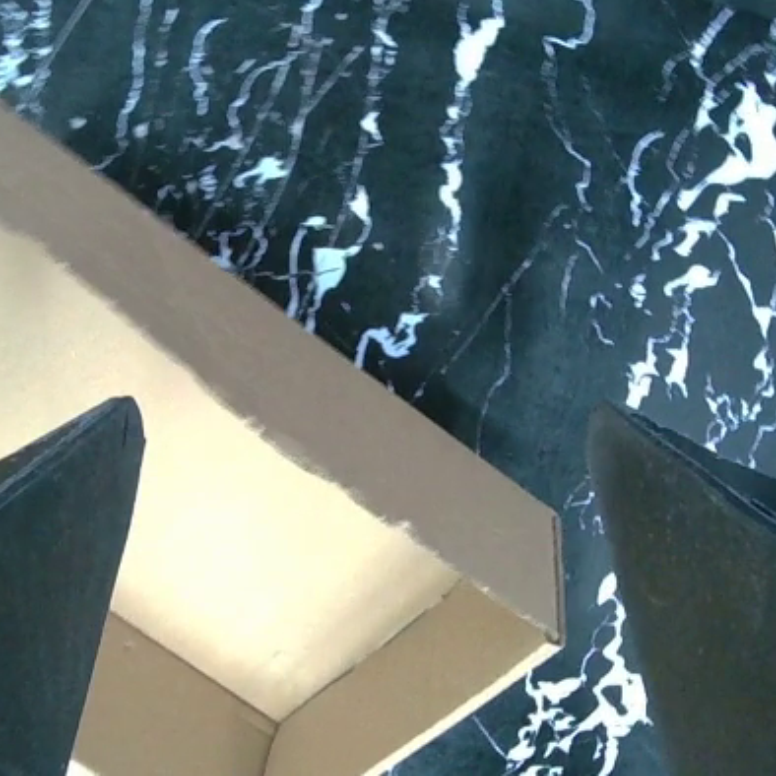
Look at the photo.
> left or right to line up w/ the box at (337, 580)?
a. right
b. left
b
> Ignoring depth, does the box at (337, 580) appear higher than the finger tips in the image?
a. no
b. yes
a
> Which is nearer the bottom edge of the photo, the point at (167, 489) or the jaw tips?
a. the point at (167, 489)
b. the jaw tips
a
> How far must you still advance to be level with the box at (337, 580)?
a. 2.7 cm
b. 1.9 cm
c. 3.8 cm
c
